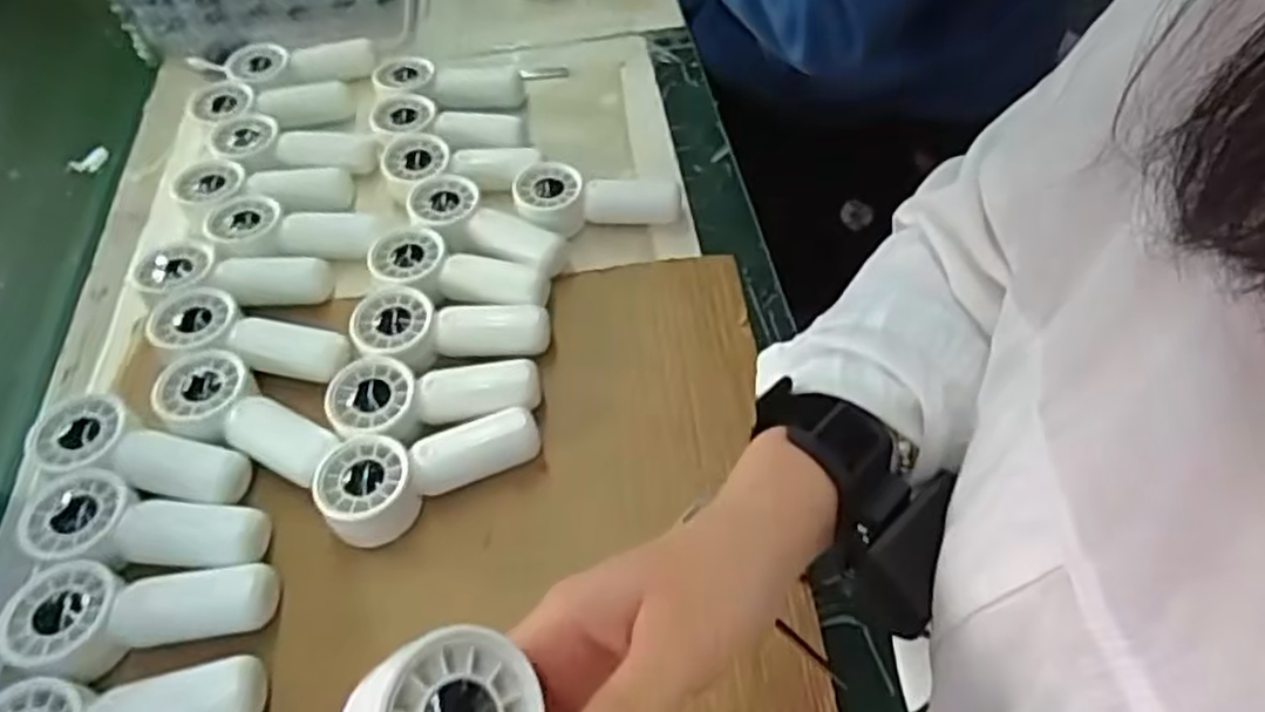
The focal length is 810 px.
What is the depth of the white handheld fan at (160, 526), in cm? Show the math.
Endpoints: (19, 515), (272, 529)
Actual size: about 12.6 cm
Size in the image = sqrt((272 - 19)^2 + (529 - 515)^2) = 253 px
Distance = focal length * actual size / size in the image = 810 * 12.6 / 253 = 40.3 cm
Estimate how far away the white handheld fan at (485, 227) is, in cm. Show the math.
Endpoints: (415, 186), (556, 273)
Actual size: about 11.0 cm
Size in the image = sqrt((556 - 415)^2 + (273 - 186)^2) = 166 px
Distance = focal length * actual size / size in the image = 810 * 11.0 / 166 = 53.7 cm
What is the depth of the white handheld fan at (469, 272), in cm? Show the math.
Endpoints: (371, 245), (546, 305)
Actual size: about 11.7 cm
Size in the image = sqrt((546 - 371)^2 + (305 - 245)^2) = 185 px
Distance = focal length * actual size / size in the image = 810 * 11.7 / 185 = 51.2 cm
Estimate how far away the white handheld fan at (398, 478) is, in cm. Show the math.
Endpoints: (329, 529), (529, 410)
Actual size: about 12.1 cm
Size in the image = sqrt((529 - 329)^2 + (529 - 410)^2) = 233 px
Distance = focal length * actual size / size in the image = 810 * 12.1 / 233 = 42.1 cm
